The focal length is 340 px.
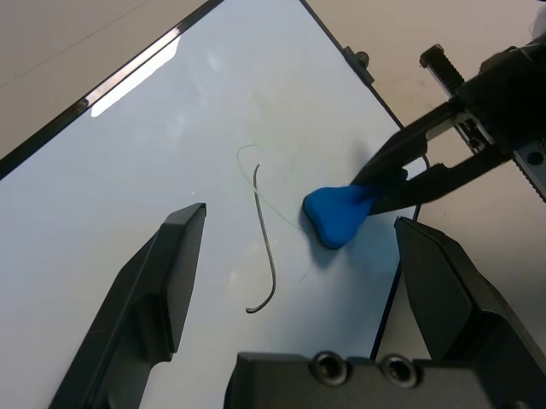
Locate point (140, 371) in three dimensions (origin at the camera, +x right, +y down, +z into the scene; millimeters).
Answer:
(-31, 39, 78)

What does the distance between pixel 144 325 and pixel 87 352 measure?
1.6 cm

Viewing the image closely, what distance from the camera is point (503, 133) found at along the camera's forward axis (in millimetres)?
159

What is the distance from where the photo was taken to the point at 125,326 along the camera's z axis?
7.0 centimetres

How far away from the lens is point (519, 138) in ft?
0.512

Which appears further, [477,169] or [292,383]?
[477,169]

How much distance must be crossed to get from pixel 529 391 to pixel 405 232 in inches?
2.16

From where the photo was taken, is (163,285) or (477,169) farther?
(477,169)

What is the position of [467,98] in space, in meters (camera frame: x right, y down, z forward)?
(0.097, -0.054, 0.166)

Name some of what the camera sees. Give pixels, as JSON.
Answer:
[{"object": "dark curved stroke", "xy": [268, 248]}]

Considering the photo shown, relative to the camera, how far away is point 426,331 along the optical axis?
0.098 m

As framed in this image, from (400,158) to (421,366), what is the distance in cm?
16.2

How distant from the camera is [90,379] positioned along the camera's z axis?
5.9 centimetres

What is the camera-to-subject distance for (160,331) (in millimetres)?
84

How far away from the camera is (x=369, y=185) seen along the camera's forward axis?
0.215 metres

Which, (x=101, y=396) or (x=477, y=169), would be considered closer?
(x=101, y=396)

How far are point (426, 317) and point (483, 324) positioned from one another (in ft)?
0.069

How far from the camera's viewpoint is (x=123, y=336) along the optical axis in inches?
2.70
